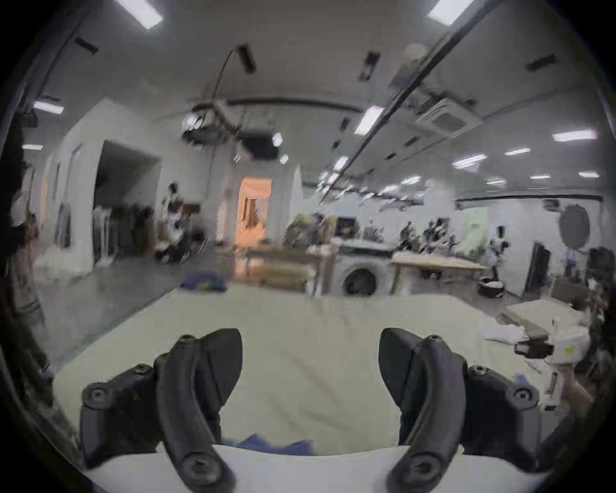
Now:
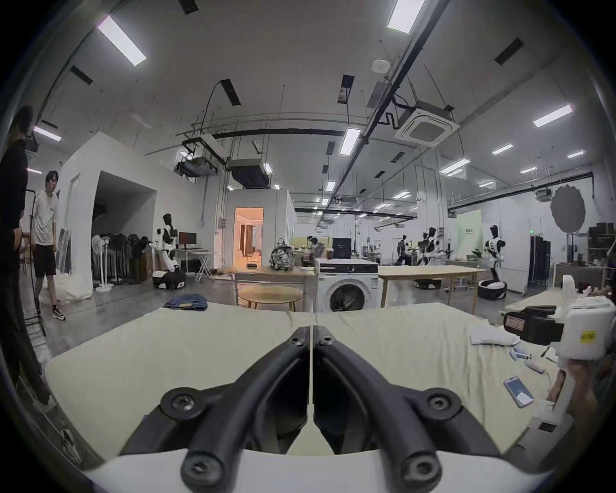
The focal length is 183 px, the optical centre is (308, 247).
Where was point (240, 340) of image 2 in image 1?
[273, 326]
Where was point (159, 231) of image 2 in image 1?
[163, 202]
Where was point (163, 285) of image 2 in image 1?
[165, 258]
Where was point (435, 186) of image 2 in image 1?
[445, 176]
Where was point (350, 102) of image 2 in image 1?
[372, 80]
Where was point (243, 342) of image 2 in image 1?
[278, 330]
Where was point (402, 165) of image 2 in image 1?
[415, 150]
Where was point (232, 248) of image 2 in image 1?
[235, 220]
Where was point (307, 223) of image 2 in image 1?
[310, 198]
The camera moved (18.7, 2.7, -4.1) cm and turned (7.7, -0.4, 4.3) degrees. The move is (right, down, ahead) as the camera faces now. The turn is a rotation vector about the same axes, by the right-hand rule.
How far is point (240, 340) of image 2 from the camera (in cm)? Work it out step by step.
Match in image 1: (273, 326)
Lens distortion: too large to triangulate
Depth: about 70.3 cm
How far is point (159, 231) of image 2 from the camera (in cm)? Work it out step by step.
Match in image 1: (163, 202)
Lens distortion: too large to triangulate
Depth: about 286.5 cm
